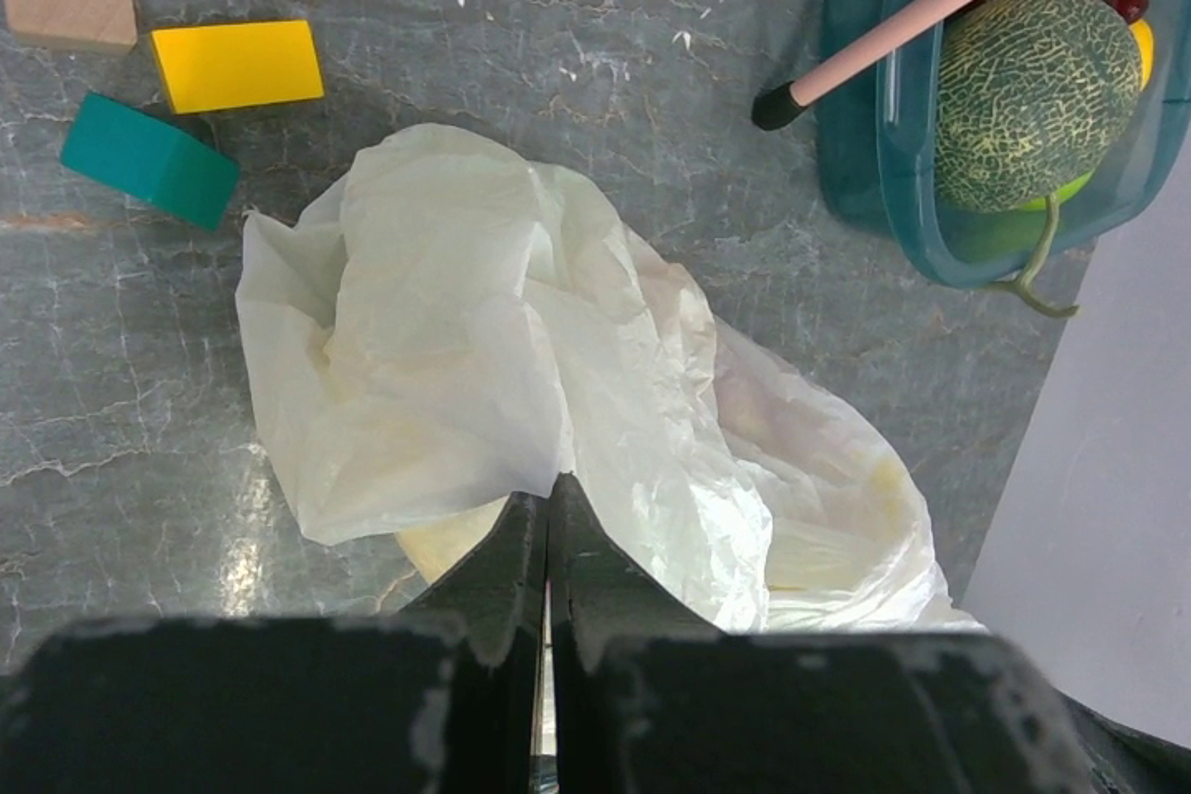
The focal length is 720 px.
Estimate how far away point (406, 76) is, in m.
0.28
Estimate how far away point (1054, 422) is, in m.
0.74
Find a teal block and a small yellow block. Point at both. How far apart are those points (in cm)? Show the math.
Teal block: at (126, 149), depth ≈ 22.6 cm
Small yellow block: at (242, 65), depth ≈ 23.8 cm
Difference across the image ≈ 4.5 cm
Depth difference = 23.8 - 22.6 = 1.2 cm
Straight-line distance = √(difference across the image² + depth difference²) = √(4.5² + 1.2²) = 4.7 cm
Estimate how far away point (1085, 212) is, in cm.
49.7
